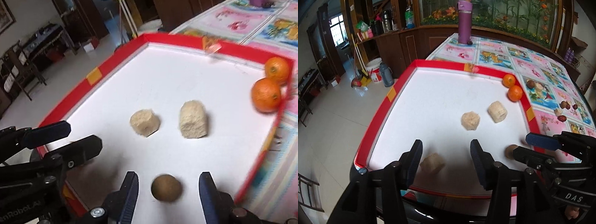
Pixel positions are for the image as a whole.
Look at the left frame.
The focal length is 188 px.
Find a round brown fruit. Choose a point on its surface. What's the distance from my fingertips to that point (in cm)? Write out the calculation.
Where the fingertips would meet: at (169, 179), depth ~ 12.9 cm
Round brown fruit: at (167, 188), depth ~ 13.3 cm
Forward = object depth - fingertip depth = 13.3 - 12.9 = 0.4 cm
Right of the fingertips ~ -0.2 cm
Down from the fingertips ~ 0.7 cm
Distance = sqrt(forward**2 + right**2 + down**2) = sqrt(0.4**2 + (-0.2)**2 + 0.7**2) = 0.8 cm
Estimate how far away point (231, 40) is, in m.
0.286
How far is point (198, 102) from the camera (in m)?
0.169
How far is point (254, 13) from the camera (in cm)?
34.5
